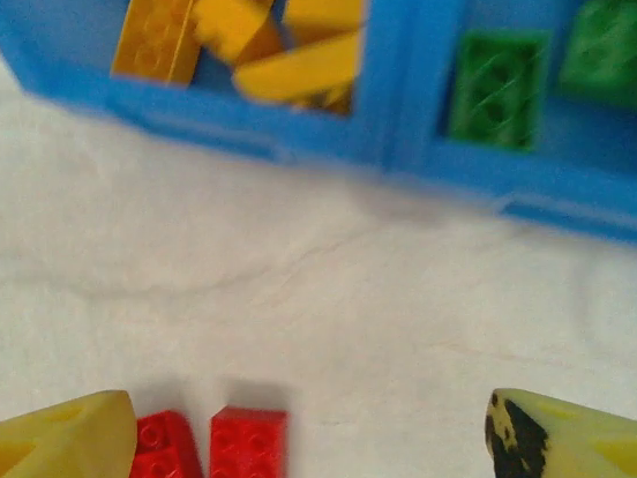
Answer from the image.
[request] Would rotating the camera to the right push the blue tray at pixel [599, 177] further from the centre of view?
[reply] no
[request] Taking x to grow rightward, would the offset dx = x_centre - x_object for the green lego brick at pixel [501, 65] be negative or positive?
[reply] negative
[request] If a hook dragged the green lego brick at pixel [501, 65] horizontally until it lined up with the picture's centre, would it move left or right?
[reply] left
